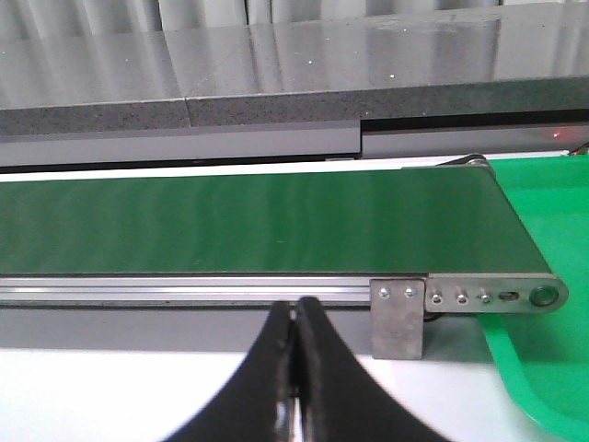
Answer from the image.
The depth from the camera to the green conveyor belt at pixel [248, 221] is 0.354 m.
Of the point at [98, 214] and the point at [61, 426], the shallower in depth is the point at [61, 426].
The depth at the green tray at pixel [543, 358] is 0.301 m.
